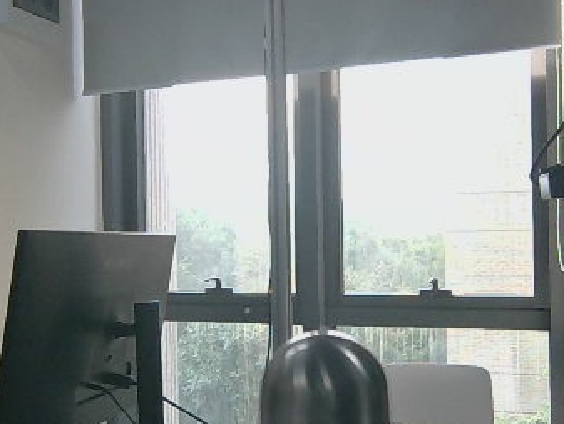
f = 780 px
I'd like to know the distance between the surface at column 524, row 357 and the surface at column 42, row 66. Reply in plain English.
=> Measured in 3D, the distance from the surface at column 524, row 357 to the surface at column 42, row 66 is 1.98m.
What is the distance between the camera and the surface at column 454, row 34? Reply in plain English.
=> The surface at column 454, row 34 sits 2.55m from the camera.
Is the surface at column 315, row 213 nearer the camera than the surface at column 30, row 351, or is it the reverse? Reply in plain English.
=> Of the surface at column 315, row 213 and the surface at column 30, row 351, nearest the camera position is the surface at column 30, row 351.
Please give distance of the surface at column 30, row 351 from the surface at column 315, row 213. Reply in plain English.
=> Between the surface at column 30, row 351 and the surface at column 315, row 213, the distance is 1.91m.
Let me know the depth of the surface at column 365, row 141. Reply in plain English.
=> From the viewpoint of this photo, the surface at column 365, row 141 is 2.88m away.
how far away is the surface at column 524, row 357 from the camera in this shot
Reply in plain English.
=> The camera sees the surface at column 524, row 357 at a depth of 2.66m.
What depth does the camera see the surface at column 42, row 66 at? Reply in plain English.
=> In camera coordinates, the surface at column 42, row 66 has a depth of 2.80m.
